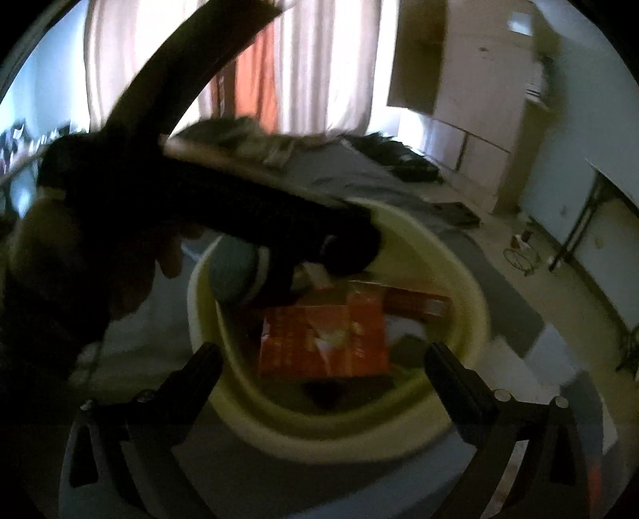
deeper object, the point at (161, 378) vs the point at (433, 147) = point at (433, 147)
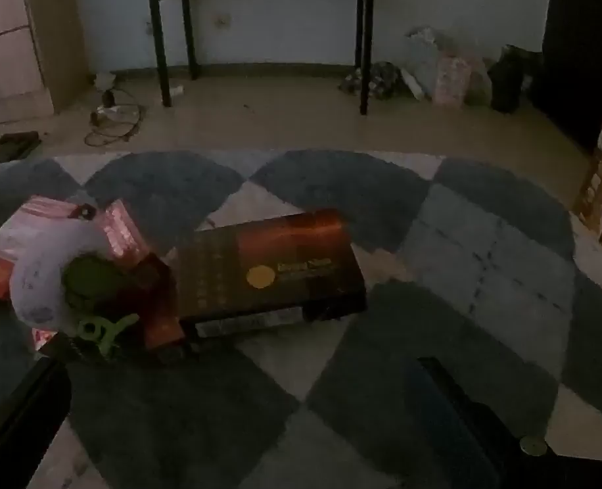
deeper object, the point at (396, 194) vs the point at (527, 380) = point at (396, 194)
